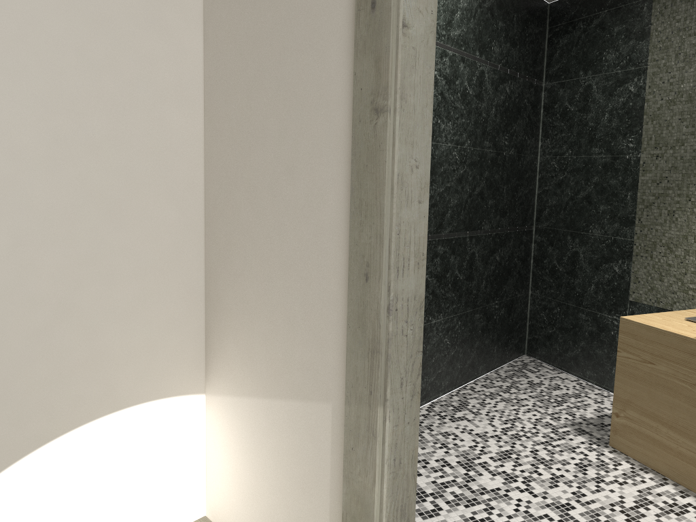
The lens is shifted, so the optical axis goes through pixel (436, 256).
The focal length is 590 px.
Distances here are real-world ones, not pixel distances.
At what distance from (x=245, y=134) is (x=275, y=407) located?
0.94 m

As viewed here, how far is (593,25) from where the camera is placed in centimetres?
418

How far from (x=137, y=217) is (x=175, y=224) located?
0.15 metres

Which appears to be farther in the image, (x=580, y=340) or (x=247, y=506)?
(x=580, y=340)

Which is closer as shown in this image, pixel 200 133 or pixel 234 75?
pixel 234 75

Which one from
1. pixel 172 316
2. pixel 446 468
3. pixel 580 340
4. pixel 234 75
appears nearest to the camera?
pixel 234 75

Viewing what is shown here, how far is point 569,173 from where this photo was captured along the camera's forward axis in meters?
4.44

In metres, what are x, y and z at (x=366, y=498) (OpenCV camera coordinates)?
(-0.20, 0.68, 1.67)

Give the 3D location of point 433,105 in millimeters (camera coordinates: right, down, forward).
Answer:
(-17, -885, 3467)

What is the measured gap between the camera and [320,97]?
5.65ft

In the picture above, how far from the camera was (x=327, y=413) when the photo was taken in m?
1.80

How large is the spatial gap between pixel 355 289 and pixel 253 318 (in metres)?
0.62

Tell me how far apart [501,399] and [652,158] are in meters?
1.83

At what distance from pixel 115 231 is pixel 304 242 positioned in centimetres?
71

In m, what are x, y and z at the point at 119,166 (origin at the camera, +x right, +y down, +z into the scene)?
(-1.07, -0.30, 2.00)

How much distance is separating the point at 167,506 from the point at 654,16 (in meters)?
3.73

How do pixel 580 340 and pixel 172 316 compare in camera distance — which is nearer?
pixel 172 316

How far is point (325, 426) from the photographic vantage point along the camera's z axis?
181 centimetres

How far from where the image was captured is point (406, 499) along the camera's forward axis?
1.73m

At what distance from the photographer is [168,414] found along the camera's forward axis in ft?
7.40

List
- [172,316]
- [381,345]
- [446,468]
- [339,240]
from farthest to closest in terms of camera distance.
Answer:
[446,468]
[172,316]
[339,240]
[381,345]

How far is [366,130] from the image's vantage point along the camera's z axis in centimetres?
157

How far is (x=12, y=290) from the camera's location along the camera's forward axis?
5.83 ft
